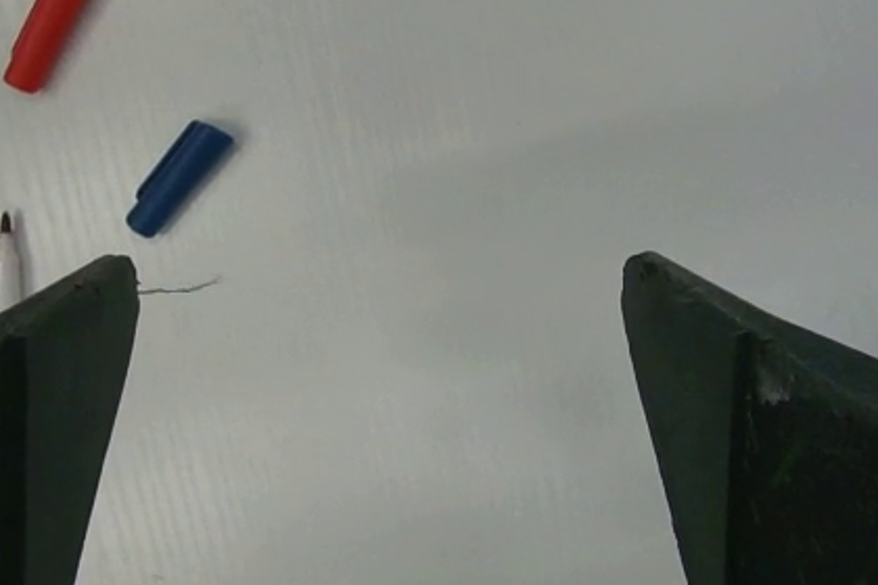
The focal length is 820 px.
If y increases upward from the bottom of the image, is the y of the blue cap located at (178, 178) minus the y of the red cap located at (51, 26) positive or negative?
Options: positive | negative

negative

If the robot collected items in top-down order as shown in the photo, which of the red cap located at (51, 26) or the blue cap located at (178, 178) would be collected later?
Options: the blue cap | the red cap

the blue cap

